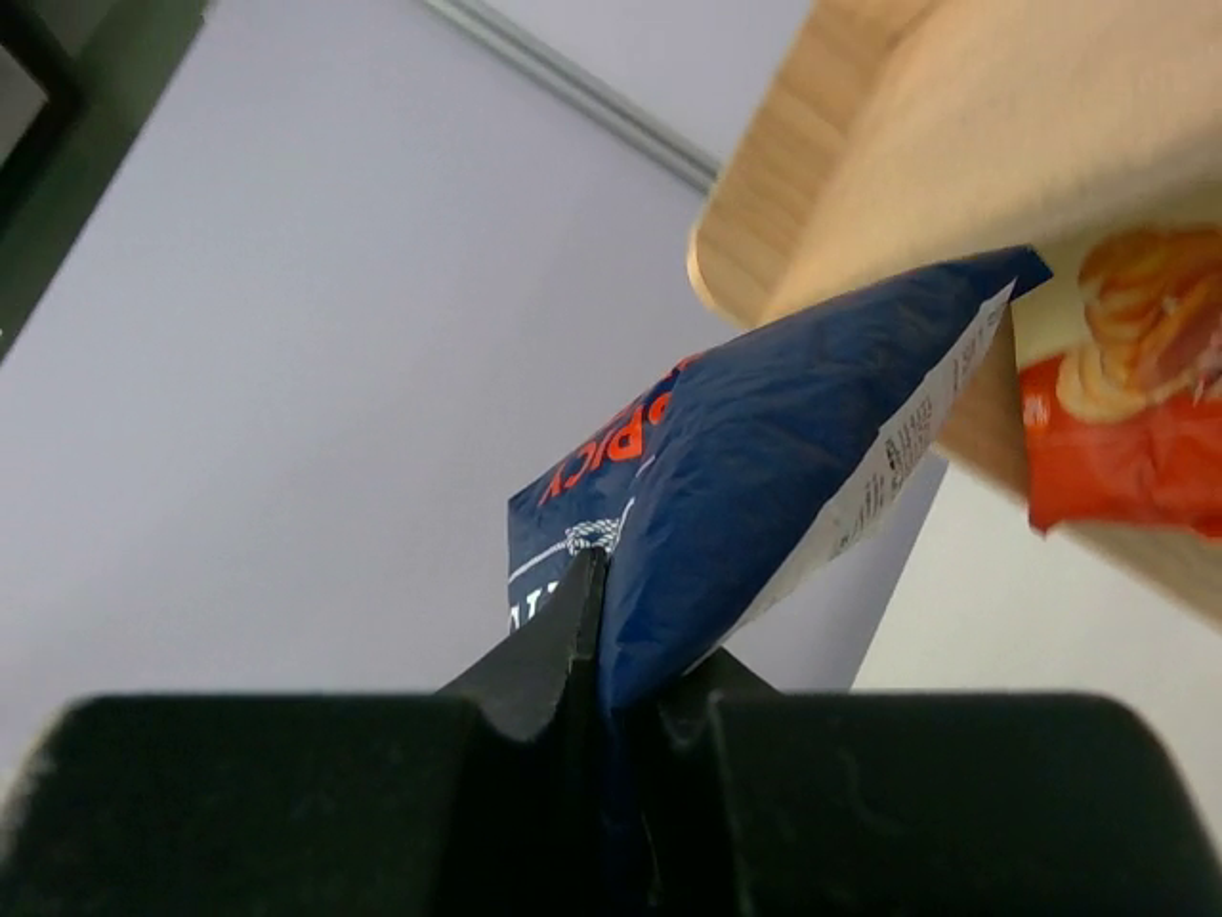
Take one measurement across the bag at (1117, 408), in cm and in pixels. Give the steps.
Actual size ≈ 15.0 cm
Opposite edges: (1117, 226), (1117, 520)
Apparent size = 520 - 226 = 294 px
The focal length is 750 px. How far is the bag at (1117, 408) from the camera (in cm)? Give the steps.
Depth = focal length × actual size / apparent size = 750 × 15.0 / 294 = 38.3 cm
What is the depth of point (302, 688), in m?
0.75
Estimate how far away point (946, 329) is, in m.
0.12
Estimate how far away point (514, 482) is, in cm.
80.4
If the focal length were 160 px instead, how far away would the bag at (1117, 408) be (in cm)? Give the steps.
Depth = focal length × actual size / apparent size = 160 × 15.0 / 294 = 8.2 cm
